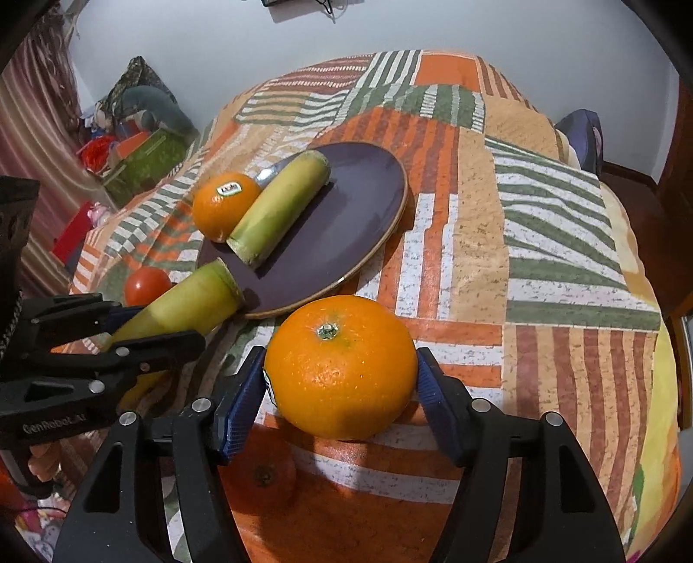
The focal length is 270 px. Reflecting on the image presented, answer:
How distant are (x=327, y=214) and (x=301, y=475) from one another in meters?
0.18

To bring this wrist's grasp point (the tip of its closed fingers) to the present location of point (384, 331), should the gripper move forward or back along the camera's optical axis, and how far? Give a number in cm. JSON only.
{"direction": "back", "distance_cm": 3.2}

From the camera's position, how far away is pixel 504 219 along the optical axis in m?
0.15

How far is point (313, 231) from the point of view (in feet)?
0.66

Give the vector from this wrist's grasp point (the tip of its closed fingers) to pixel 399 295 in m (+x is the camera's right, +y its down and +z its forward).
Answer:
(0.034, -0.032, 0.023)

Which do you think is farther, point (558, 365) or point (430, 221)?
point (430, 221)

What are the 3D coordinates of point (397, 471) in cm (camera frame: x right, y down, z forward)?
(2.5, 8.0, 9.4)

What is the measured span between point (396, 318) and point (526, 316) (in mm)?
84

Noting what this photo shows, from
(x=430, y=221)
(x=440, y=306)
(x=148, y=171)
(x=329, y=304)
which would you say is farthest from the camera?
(x=148, y=171)

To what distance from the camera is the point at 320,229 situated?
0.20 m

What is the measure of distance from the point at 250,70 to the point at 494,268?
143.8cm

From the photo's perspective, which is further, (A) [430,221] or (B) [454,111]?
(B) [454,111]

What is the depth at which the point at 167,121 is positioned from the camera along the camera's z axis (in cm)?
108.7

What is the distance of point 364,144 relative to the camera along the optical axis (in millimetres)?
223

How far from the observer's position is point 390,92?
1.058 ft

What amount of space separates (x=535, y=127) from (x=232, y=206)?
403 mm

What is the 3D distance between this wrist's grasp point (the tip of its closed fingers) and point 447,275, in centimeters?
7.7

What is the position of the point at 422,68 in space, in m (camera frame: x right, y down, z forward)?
(0.156, -0.409, 0.358)

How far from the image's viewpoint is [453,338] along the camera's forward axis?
0.439ft

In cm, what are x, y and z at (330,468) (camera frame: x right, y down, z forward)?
(-0.4, 8.3, 10.2)

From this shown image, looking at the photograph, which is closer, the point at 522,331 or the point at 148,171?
the point at 522,331

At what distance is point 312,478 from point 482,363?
102mm

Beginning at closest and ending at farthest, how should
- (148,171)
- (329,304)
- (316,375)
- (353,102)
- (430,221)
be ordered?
(316,375) < (329,304) < (430,221) < (353,102) < (148,171)

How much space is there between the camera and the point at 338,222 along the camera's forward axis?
19.2 centimetres

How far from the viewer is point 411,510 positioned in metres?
0.08

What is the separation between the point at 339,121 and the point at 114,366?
0.39 m

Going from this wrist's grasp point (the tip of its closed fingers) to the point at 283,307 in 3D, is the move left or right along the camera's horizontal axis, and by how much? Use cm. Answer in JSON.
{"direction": "left", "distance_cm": 3.3}
